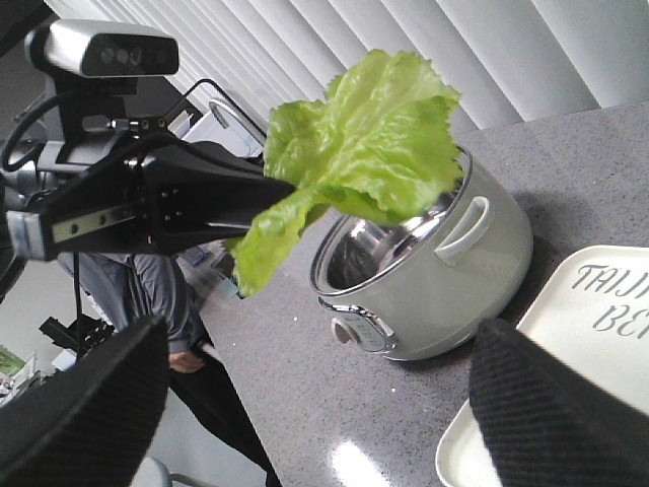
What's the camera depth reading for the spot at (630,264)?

0.457 m

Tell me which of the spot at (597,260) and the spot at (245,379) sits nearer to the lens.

the spot at (597,260)

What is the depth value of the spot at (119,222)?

0.256 m

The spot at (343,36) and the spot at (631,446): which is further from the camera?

the spot at (343,36)

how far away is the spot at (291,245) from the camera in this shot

0.223 m

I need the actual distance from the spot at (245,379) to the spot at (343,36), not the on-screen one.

0.674 m

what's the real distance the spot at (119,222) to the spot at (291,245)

0.096 m

